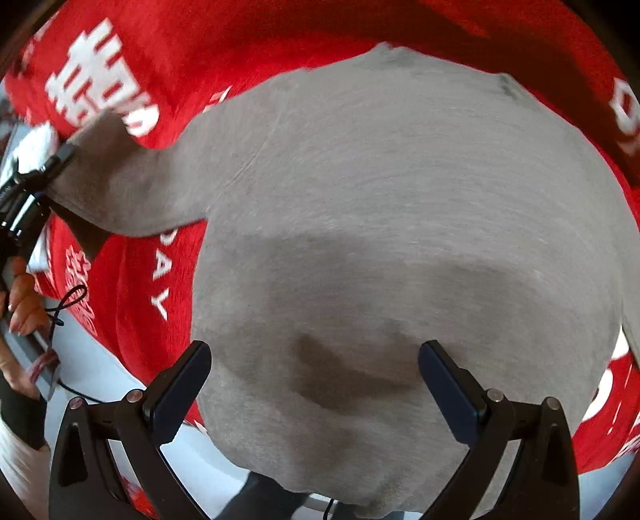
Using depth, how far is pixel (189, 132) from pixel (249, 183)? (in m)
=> 0.133m.
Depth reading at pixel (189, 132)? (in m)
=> 0.234m.
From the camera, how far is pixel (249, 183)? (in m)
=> 0.203m.
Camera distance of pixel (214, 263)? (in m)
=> 0.204m.
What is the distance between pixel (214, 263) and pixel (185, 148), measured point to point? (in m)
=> 0.149m.
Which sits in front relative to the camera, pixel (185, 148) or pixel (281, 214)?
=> Pixel (281, 214).
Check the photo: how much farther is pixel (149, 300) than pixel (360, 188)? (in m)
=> 0.071m.
